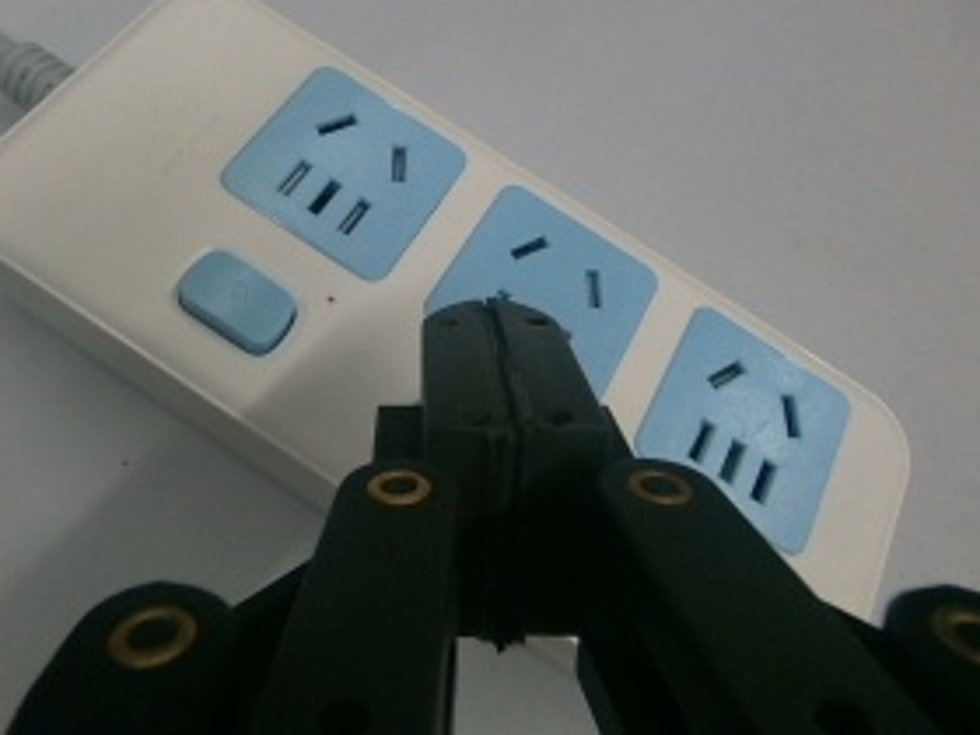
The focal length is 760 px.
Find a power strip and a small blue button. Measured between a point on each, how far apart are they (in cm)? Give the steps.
Power strip: pixel (229, 211), depth ≈ 13.0 cm
Small blue button: pixel (229, 295), depth ≈ 12.3 cm
Gap in the image plane ≈ 1.5 cm
Depth gap = 13.0 − 12.3 = 0.7 cm
Straight-line distance = √(gap in the image plane² + depth gap²) = √(1.5² + 0.7²) = 1.7 cm
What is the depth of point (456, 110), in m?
0.18
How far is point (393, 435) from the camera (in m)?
0.09
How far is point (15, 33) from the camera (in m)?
0.17
